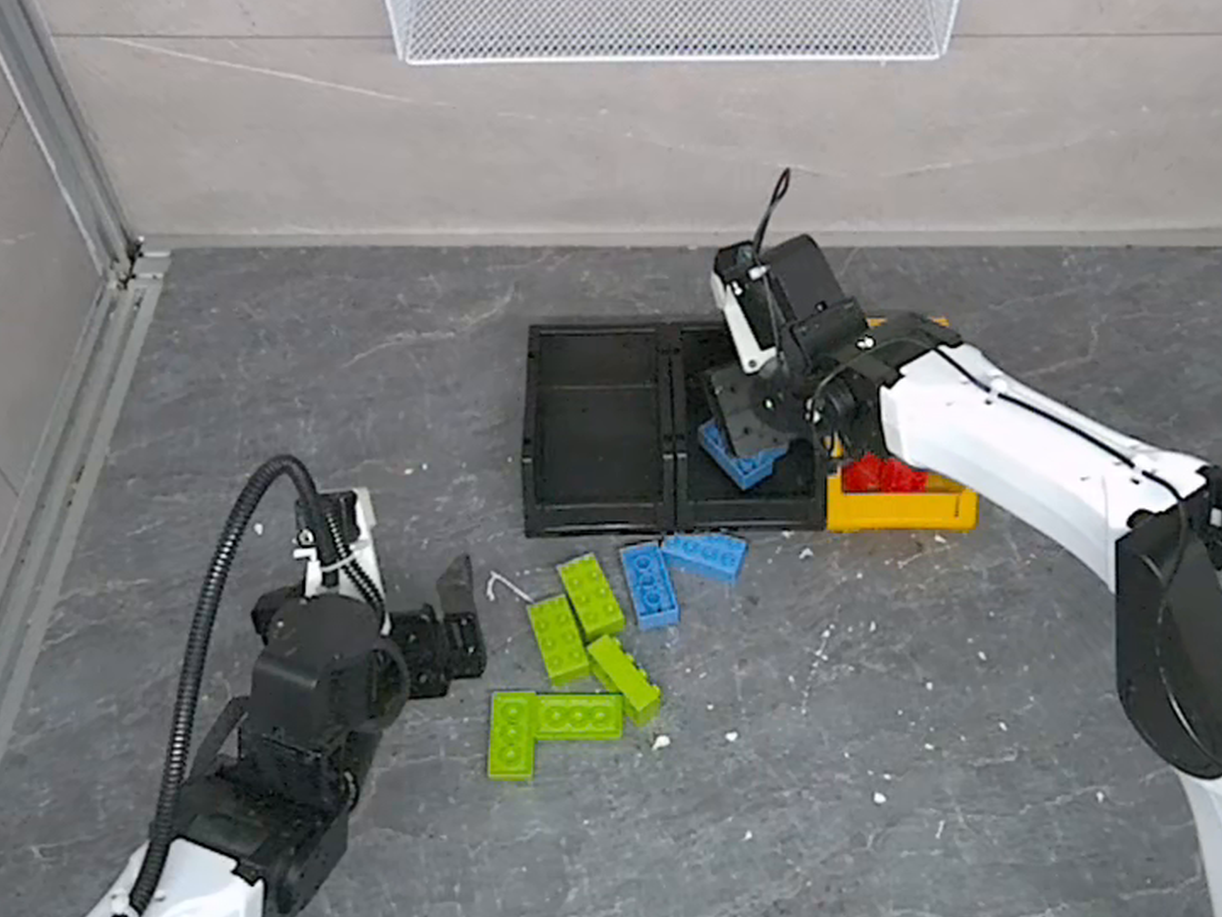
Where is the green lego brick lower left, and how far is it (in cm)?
(511, 717), 91.4 cm
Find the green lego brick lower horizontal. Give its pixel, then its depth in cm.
(554, 717), 91.6 cm
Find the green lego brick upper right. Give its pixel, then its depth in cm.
(593, 601), 96.1 cm
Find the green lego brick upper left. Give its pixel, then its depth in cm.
(566, 656), 93.4 cm
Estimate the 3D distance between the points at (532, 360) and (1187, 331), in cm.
62.1
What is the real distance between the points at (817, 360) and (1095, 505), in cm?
20.2
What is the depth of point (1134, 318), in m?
1.18
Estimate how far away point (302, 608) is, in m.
0.66
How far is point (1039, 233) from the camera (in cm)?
126.9
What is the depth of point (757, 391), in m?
0.86
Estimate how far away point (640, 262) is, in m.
1.22
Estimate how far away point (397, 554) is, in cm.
101.7
